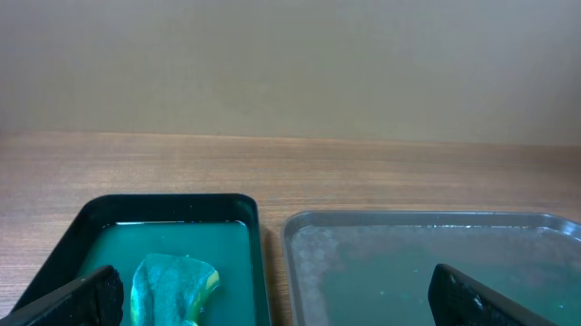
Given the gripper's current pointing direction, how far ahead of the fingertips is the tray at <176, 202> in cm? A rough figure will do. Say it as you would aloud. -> twenty-three centimetres
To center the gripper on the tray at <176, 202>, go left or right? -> left
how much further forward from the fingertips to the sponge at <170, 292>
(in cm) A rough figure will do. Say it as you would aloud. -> eleven centimetres
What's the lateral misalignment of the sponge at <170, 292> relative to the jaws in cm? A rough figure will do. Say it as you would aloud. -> nine centimetres to the left
